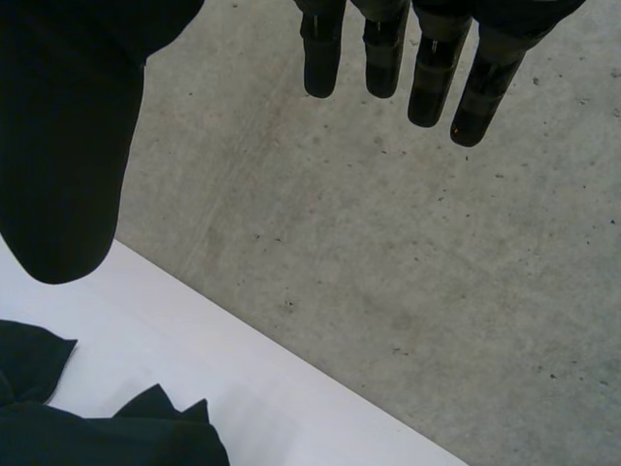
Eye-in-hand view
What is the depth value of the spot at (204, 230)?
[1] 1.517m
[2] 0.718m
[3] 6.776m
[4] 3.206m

[2] 0.718m

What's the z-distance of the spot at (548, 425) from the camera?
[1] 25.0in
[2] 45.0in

[1] 25.0in

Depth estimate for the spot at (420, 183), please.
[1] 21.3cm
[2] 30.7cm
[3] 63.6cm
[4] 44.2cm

[3] 63.6cm

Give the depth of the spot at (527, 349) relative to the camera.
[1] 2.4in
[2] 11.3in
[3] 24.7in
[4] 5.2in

[3] 24.7in

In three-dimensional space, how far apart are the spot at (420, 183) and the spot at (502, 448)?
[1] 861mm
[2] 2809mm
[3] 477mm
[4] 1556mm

[3] 477mm

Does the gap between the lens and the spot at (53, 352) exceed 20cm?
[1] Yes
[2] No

[1] Yes

